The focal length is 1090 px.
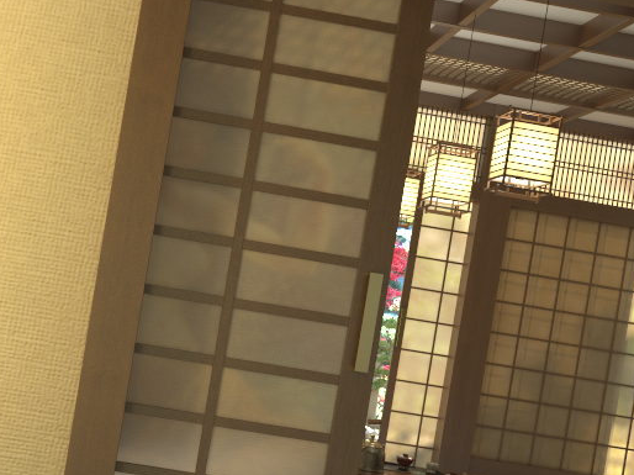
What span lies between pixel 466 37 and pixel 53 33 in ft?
14.6

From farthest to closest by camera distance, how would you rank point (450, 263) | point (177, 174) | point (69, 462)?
point (450, 263) → point (177, 174) → point (69, 462)

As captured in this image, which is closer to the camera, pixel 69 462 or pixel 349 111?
pixel 69 462

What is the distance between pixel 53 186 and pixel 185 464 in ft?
3.01

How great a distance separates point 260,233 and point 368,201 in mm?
342

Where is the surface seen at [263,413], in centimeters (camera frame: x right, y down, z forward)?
(-16, 53, 329)

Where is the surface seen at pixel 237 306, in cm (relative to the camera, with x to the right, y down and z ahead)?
(-24, 21, 329)

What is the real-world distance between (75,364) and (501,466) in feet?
20.5

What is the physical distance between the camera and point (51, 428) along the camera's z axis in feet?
10.0

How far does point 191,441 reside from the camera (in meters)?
3.25

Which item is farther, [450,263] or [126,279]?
[450,263]

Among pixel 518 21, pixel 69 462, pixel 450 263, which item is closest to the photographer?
pixel 69 462

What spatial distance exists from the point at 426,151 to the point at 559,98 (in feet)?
3.87

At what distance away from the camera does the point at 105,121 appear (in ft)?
10.3

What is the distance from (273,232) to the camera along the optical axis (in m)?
3.32

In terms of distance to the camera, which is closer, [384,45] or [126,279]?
[126,279]

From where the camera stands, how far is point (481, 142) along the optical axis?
29.2 ft

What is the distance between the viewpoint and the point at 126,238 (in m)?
3.07

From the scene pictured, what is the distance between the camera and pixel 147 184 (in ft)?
10.1

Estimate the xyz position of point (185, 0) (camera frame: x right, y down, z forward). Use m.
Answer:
(-0.38, -0.67, 3.13)

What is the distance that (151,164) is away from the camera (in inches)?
122

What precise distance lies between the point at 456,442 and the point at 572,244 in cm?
183

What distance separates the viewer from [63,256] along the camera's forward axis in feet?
10.1
